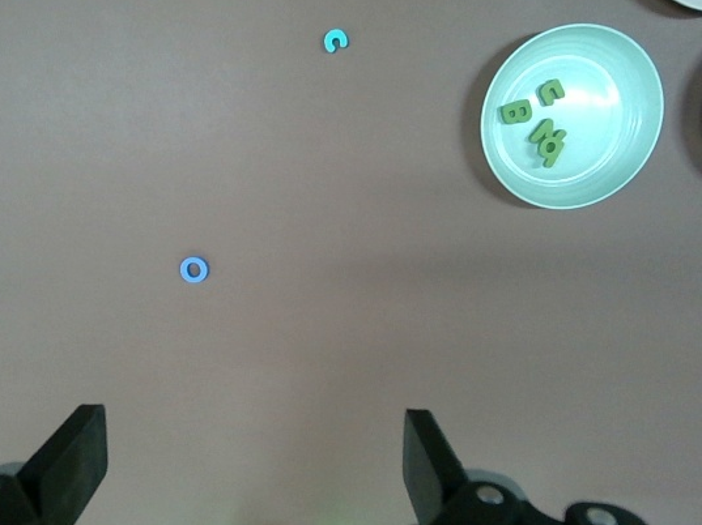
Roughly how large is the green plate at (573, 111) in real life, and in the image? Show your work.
Real span ≈ 19.7 cm
Edge pixels: (511, 55), (631, 175)
Span in the image = √((631 - 511)² + (175 - 55)²) = 170 px
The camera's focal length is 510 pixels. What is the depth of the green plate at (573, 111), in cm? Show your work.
Distance = focal length × real span / span in the image = 510 × 19.7 / 170 = 59.1 cm
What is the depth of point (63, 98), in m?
0.58
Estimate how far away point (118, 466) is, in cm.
68.3
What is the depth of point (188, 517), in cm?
69.8
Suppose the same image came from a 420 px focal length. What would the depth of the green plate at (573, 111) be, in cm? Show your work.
Distance = focal length × real span / span in the image = 420 × 19.7 / 170 = 48.7 cm
